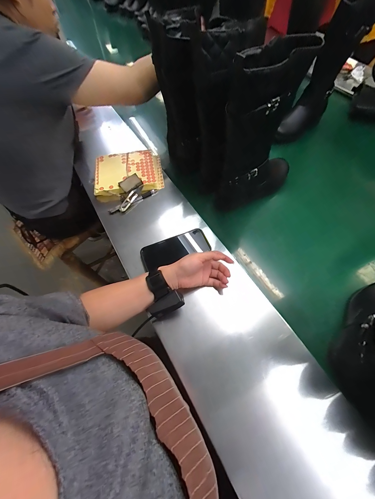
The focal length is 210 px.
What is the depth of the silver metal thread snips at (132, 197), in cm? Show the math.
Edge pixels: (141, 184), (121, 213)
Real size ≈ 10.1 cm
Apparent size = √((141 − 121)² + (213 − 184)²) = 35 px
Depth = focal length × real size / apparent size = 210 × 10.1 / 35 = 60.6 cm
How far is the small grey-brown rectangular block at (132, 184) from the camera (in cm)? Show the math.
Edge pixels: (121, 189), (140, 178)
Real size ≈ 6.4 cm
Apparent size = √((140 − 121)² + (189 − 178)²) = 22 px
Depth = focal length × real size / apparent size = 210 × 6.4 / 22 = 61.1 cm
